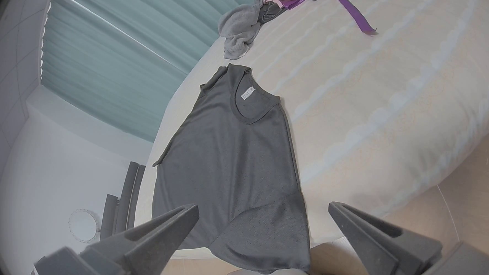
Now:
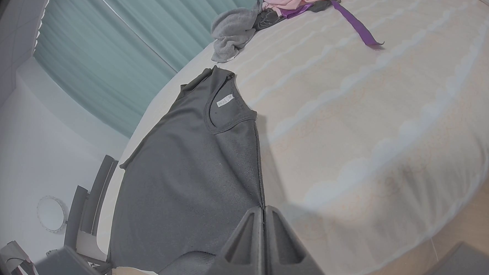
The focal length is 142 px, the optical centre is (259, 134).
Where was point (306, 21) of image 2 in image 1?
[307, 11]
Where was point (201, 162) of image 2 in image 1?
[237, 146]
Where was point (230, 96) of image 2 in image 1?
[252, 88]
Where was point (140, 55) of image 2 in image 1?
[149, 62]
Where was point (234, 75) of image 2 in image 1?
[250, 69]
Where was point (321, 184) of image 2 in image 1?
[334, 146]
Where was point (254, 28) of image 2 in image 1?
[259, 22]
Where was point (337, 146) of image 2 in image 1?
[342, 118]
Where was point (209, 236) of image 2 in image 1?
[252, 201]
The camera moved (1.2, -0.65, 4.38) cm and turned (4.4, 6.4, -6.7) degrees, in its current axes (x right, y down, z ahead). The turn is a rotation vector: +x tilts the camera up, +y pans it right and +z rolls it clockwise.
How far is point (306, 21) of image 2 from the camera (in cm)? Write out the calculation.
Match in image 1: (307, 11)
Lens distortion: too large to triangulate
Depth by eye ≈ 28.5 cm
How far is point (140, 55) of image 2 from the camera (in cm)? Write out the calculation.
Match in image 1: (149, 62)
Lens distortion: too large to triangulate
Depth by eye ≈ 121.5 cm
